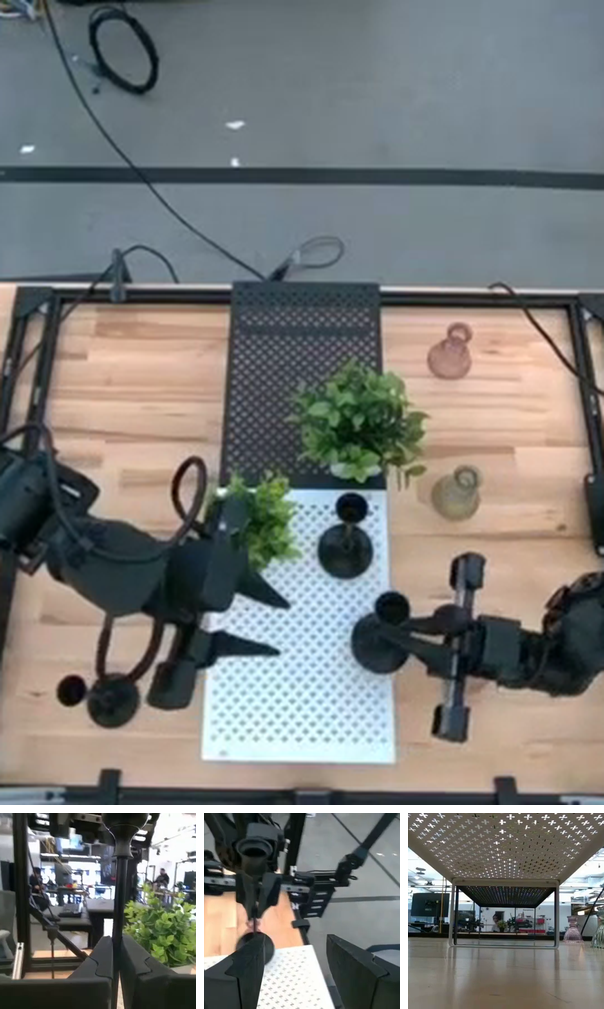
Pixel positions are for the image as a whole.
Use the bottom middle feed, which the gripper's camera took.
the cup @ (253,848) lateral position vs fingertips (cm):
left: 3.8
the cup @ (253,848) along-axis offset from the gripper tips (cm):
9.0
